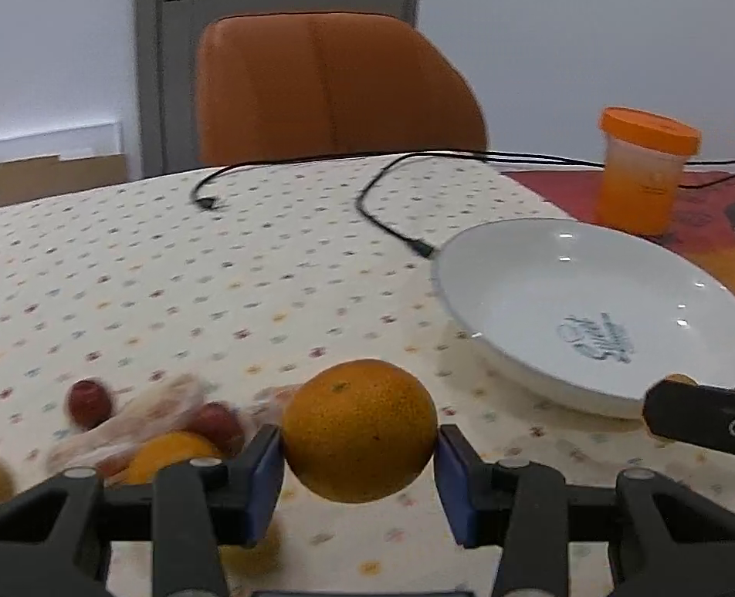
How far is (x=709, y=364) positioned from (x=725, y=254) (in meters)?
0.256

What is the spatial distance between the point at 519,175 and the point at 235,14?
1.243m

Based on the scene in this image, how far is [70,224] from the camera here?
0.449m

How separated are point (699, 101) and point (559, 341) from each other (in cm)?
78.8

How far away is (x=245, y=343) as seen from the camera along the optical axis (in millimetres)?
317

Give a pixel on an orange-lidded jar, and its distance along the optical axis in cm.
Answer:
[647, 167], 47.3 cm

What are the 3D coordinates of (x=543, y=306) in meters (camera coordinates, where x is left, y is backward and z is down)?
(-0.114, -0.363, 0.005)

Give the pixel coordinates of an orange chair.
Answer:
[329,82]

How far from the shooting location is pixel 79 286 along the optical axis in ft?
1.179

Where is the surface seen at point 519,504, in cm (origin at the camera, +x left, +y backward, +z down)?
(-2.5, -8.8, 3.4)

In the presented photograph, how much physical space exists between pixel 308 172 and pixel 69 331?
32.1cm

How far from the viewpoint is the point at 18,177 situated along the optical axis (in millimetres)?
1416

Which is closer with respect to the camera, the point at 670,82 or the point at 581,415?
the point at 581,415

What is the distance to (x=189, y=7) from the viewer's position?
56.60 inches

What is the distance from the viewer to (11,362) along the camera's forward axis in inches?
11.29

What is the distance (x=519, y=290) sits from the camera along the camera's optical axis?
1.217 feet

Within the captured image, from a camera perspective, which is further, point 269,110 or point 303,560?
point 269,110

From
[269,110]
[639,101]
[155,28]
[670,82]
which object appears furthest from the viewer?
[155,28]

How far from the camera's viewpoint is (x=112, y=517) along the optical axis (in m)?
0.088
